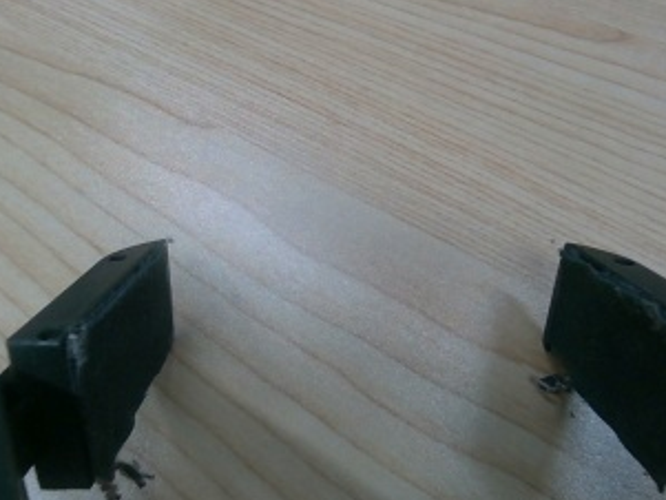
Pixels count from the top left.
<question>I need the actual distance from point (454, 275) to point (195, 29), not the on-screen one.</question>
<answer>109 mm</answer>
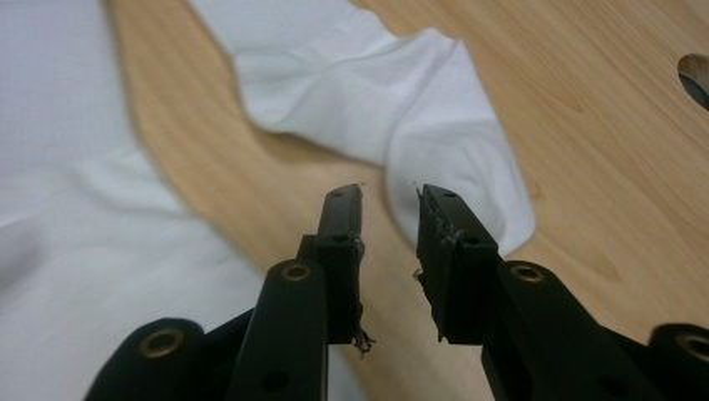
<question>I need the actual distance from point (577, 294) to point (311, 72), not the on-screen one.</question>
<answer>157 mm</answer>
